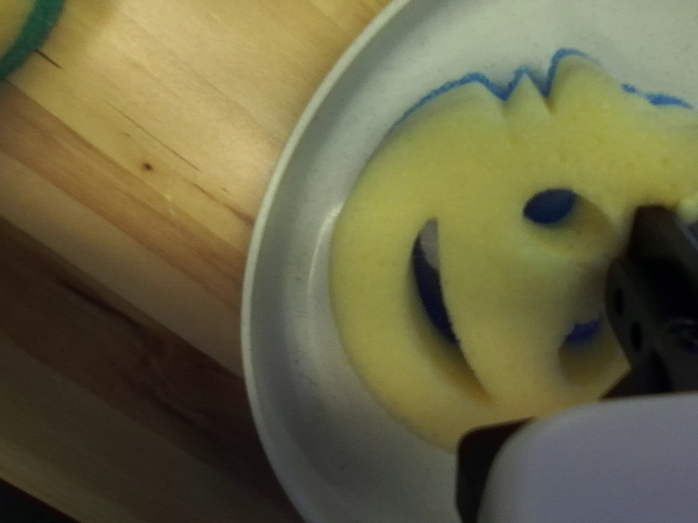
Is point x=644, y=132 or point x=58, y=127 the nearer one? point x=644, y=132
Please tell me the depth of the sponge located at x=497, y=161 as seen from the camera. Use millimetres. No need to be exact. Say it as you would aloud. one hundred forty-nine millimetres
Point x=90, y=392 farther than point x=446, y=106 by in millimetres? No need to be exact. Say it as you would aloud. seventy-two millimetres
